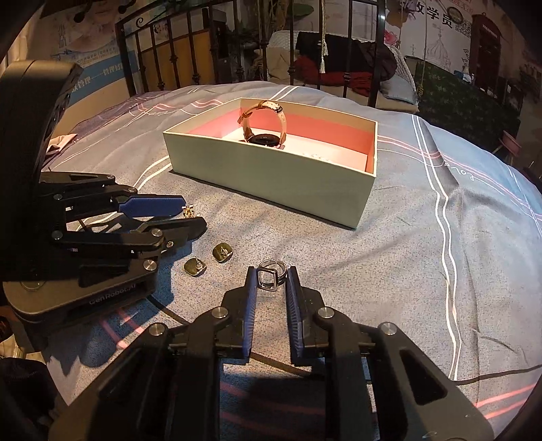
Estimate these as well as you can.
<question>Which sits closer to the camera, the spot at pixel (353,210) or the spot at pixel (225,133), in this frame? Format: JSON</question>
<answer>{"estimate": "spot at pixel (353,210)"}</answer>
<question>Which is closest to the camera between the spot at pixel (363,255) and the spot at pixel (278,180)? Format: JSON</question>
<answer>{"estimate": "spot at pixel (363,255)"}</answer>
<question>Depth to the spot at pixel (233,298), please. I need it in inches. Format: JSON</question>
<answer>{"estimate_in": 3.4}</answer>
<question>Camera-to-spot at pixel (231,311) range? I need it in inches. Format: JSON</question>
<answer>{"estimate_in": 3.1}</answer>
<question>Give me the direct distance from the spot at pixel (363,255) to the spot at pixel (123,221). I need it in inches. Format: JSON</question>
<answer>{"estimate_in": 8.0}</answer>
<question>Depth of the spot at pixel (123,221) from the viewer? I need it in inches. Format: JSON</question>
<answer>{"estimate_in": 6.2}</answer>
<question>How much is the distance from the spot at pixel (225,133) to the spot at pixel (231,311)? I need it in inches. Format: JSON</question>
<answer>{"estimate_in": 10.2}</answer>
